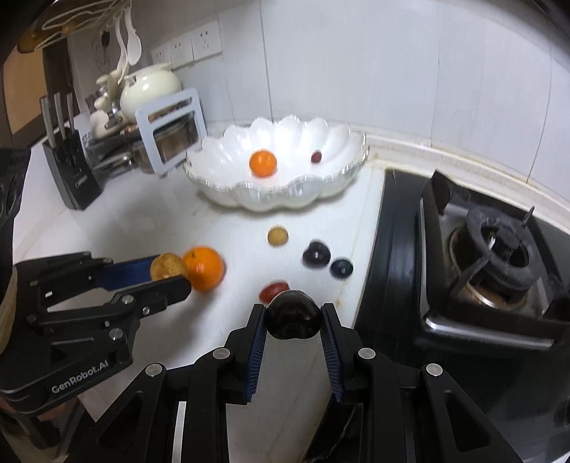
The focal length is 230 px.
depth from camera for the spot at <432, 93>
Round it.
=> 12 inches
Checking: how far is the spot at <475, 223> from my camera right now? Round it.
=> 8 inches
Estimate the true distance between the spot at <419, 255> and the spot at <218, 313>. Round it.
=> 9 inches
